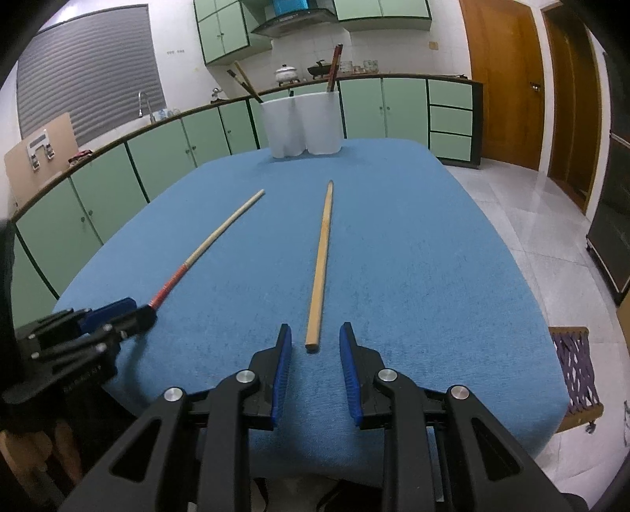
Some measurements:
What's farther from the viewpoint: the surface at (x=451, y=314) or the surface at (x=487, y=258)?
surface at (x=487, y=258)
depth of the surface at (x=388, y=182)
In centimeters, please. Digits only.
28.6
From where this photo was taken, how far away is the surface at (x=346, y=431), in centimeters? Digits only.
9.2
